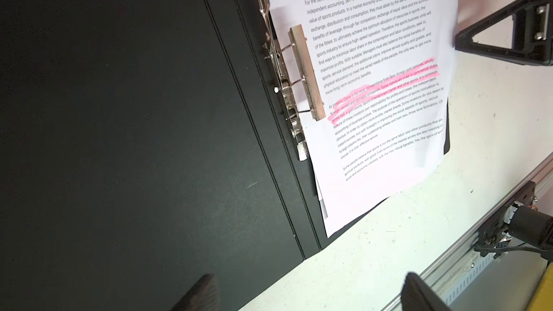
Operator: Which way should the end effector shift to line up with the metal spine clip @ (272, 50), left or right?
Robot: Left
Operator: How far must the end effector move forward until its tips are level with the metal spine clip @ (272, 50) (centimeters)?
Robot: Approx. 13.9 centimeters
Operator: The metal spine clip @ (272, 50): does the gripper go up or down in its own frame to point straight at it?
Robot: Up
